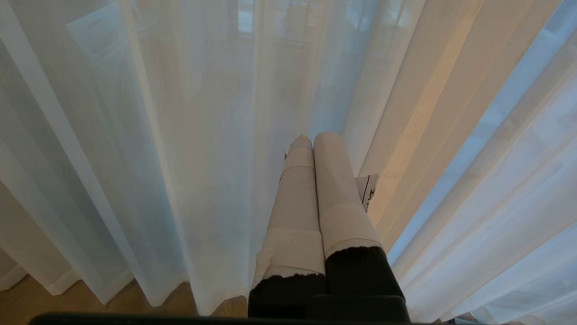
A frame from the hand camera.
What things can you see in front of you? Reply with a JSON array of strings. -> ["sheer curtains", "window", "gripper fingers", "floor"]
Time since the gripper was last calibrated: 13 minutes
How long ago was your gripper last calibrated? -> 13 minutes ago
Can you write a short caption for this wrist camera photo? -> A gripper with pale wrapped fingers points toward sheer curtains hanging in front of a window.
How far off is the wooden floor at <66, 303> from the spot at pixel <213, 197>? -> roughly 75.7 cm
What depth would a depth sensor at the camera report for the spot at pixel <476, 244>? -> roughly 72.8 cm
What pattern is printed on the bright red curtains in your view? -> The curtains are whitish and sheer, not bright red.
